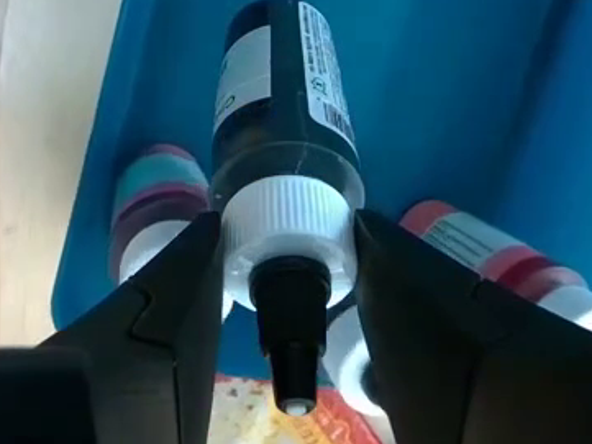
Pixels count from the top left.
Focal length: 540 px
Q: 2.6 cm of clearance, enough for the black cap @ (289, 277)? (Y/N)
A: Y.
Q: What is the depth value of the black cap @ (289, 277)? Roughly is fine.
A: About 9 cm.
